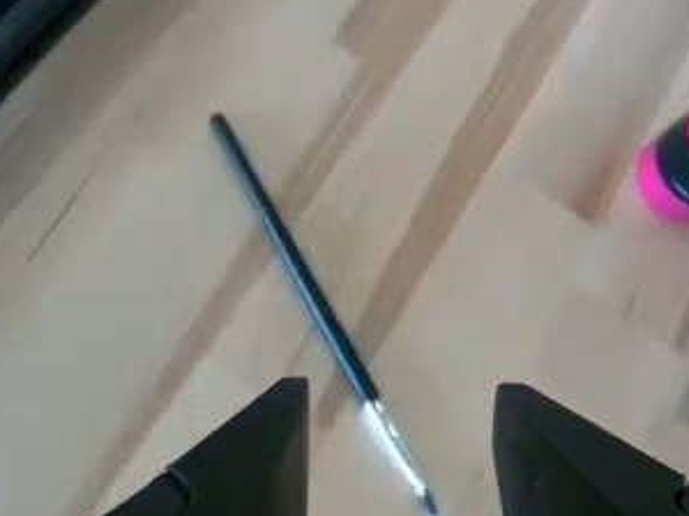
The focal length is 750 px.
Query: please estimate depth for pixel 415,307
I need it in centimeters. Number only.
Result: 23.7
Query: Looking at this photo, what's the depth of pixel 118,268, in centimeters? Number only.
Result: 22.3
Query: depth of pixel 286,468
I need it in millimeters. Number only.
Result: 79
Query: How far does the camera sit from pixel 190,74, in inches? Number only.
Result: 9.8
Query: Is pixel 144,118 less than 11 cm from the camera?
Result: No.
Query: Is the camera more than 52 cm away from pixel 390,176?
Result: No.
